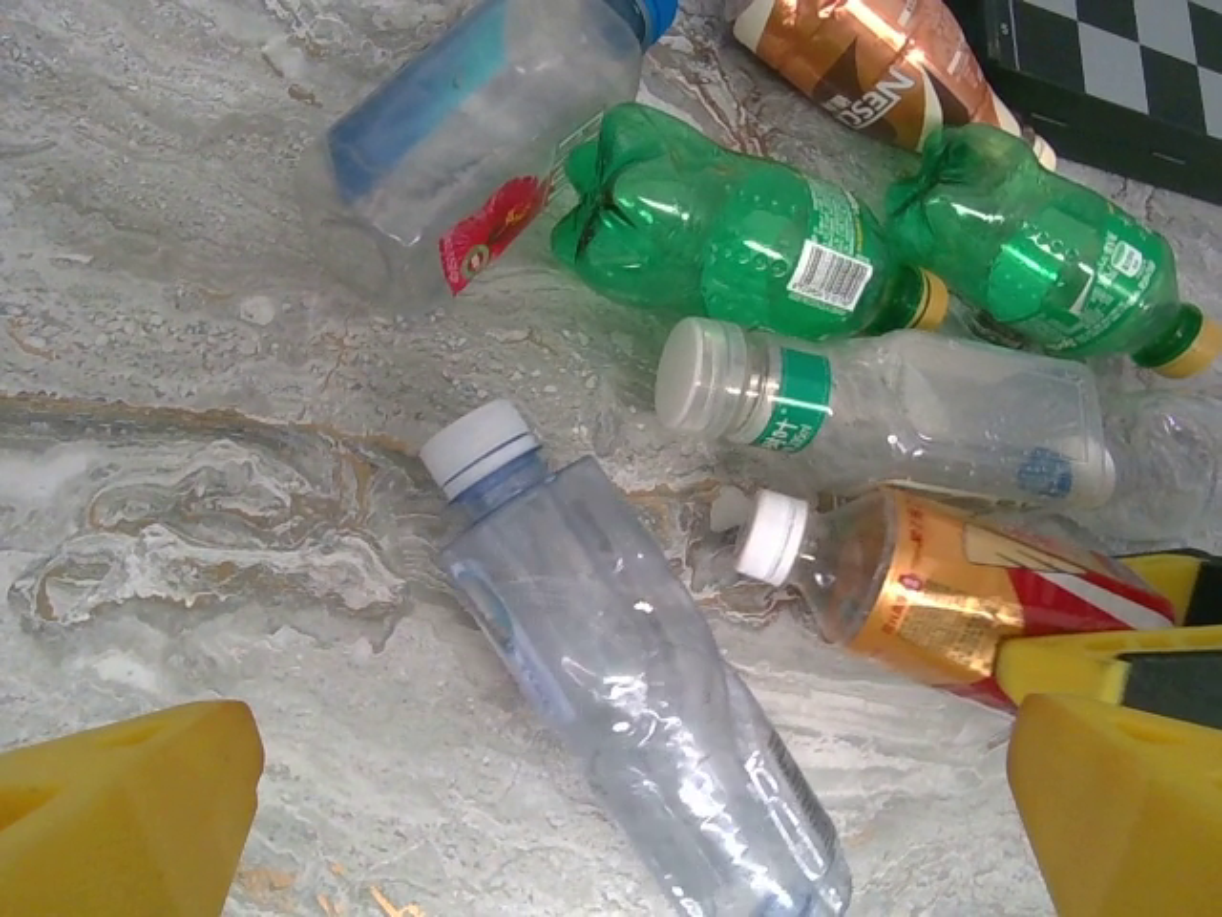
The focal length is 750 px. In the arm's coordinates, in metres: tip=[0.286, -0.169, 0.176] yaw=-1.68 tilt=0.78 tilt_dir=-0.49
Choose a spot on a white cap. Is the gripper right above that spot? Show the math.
White cap: pixel (480, 447)
Where the gripper would land: (458, 694)
Error right in the picture ~ -0.004 m
Error up in the picture ~ 0.069 m
Picture right, in the arm's axes = (cos(yaw), sin(yaw)) = (cos(-1.68), sin(-1.68)) = (-0.109, -0.994)
Picture up, in the arm's axes = (-sin(yaw), cos(yaw)) = (0.994, -0.109)
Move = error right * picture right + error up * picture up = -0.004 * (-0.109, -0.994) + 0.069 * (0.994, -0.109) = (0.069, -0.004) m
New position = tip + move = (0.286, -0.169) + (0.069, -0.004) = (0.355, -0.173) m
Length of the move = sqrt(0.069**2 + (-0.004)**2) = 0.069 m
Lined up (within 0.02 m)? 0.069 >= 0.02, so no
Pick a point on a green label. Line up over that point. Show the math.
Green label: pixel (795, 398)
Where the gripper would land: (458, 694)
Error right in the picture ~ 0.097 m
Error up in the picture ~ 0.094 m
Picture right, in the arm's axes = (cos(yaw), sin(yaw)) = (cos(-1.68), sin(-1.68)) = (-0.109, -0.994)
Picture up, in the arm's axes = (-sin(yaw), cos(yaw)) = (0.994, -0.109)
Move = error right * picture right + error up * picture up = 0.097 * (-0.109, -0.994) + 0.094 * (0.994, -0.109) = (0.083, -0.107) m
New position = tip + move = (0.286, -0.169) + (0.083, -0.107) = (0.369, -0.276) m
Length of the move = sqrt(0.083**2 + (-0.107)**2) = 0.135 m
Lined up already (within 0.02 m)? 0.135 >= 0.02, so no
